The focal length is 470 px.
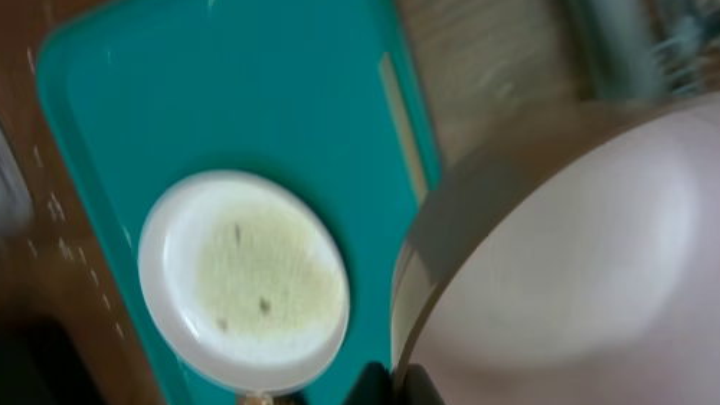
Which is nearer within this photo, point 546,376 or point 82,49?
point 546,376

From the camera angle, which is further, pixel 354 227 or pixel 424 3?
pixel 354 227

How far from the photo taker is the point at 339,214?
0.359 m

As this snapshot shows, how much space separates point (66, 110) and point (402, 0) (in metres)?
0.295

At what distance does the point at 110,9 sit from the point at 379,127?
0.736ft

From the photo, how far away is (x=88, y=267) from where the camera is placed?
0.452m

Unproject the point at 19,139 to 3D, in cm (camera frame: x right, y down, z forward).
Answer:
(-30.6, -5.7, 44.2)

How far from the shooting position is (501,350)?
141 mm

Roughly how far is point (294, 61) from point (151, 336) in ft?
0.921

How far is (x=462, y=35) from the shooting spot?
30.8 cm

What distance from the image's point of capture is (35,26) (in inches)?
16.09

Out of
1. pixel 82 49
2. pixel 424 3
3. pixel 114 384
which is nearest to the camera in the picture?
pixel 424 3

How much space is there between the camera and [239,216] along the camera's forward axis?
14.82 inches

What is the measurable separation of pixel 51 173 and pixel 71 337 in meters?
0.167

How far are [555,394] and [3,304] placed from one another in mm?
558

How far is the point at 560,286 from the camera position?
0.442 ft

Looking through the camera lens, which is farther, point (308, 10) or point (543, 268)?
point (308, 10)

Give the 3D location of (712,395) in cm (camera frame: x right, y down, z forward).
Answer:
(10.2, 5.6, 12.6)

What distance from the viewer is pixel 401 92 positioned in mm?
321

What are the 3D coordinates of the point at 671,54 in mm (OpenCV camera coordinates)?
(182, -87, 261)

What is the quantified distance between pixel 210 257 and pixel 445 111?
0.224m

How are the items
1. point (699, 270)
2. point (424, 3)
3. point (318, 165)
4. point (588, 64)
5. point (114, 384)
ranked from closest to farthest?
point (699, 270), point (588, 64), point (424, 3), point (318, 165), point (114, 384)

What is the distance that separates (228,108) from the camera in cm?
36.8
